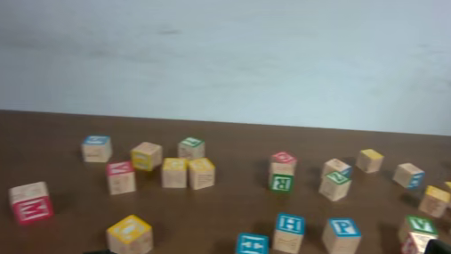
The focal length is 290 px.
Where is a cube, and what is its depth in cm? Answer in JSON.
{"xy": [31, 203], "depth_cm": 30.9}
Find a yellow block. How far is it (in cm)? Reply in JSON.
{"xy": [132, 227], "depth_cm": 29.0}
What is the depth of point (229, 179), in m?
0.443
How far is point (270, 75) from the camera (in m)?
0.593
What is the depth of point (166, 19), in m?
0.508
